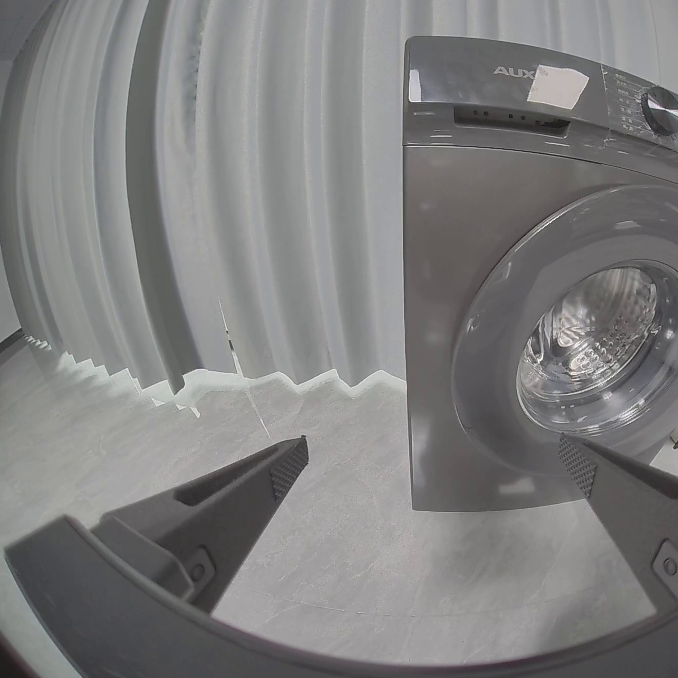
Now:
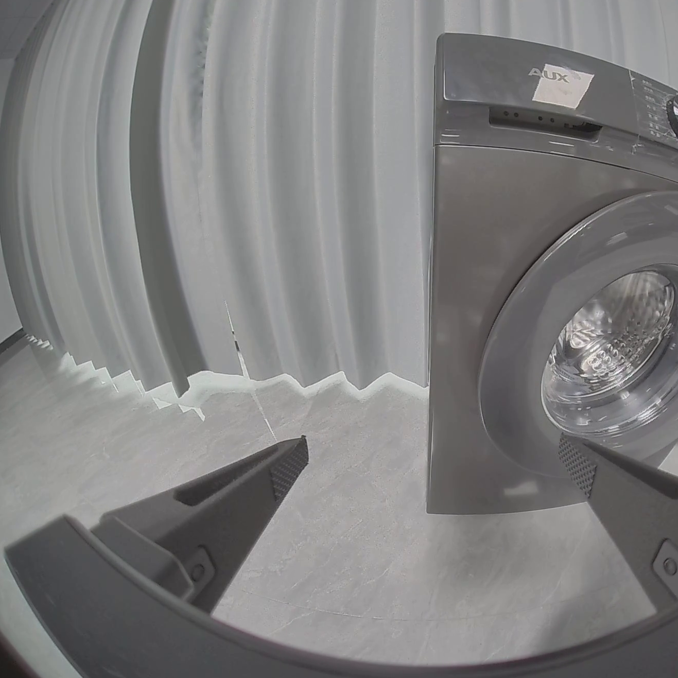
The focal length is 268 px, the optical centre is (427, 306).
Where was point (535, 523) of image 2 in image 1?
[521, 522]
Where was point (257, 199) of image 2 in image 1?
[249, 200]
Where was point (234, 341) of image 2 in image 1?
[228, 340]
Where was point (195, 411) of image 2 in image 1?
[190, 409]
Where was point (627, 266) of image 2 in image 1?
[602, 262]
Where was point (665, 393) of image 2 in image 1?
[649, 392]
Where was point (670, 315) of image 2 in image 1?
[654, 313]
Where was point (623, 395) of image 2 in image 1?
[605, 395]
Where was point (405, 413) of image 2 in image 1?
[396, 411]
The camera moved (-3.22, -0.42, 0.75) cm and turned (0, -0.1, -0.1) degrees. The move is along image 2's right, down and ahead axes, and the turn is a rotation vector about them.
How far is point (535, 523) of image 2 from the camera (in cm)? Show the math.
Same point in image 1: (521, 522)
Lens distortion: too large to triangulate
Depth by eye ≈ 50.0 cm
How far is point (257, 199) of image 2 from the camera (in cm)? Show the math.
Same point in image 1: (249, 200)
Lens distortion: too large to triangulate
Depth by eye ≈ 69.3 cm
